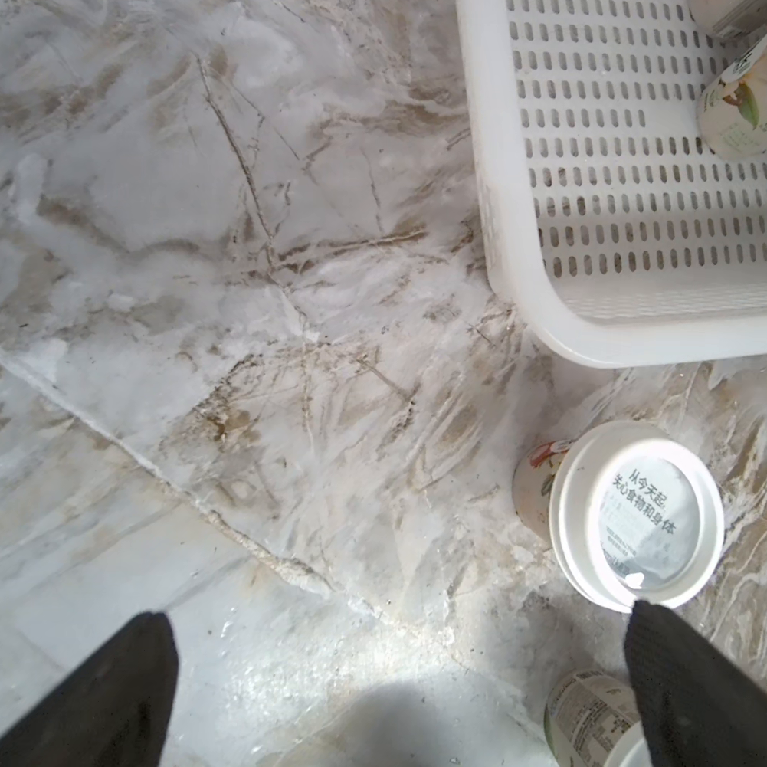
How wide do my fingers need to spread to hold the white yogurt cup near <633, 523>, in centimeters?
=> 7 cm
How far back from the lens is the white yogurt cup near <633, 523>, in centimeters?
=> 21 cm
